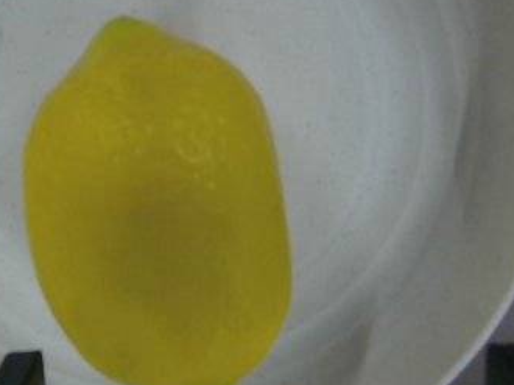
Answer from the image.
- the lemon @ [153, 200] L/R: left
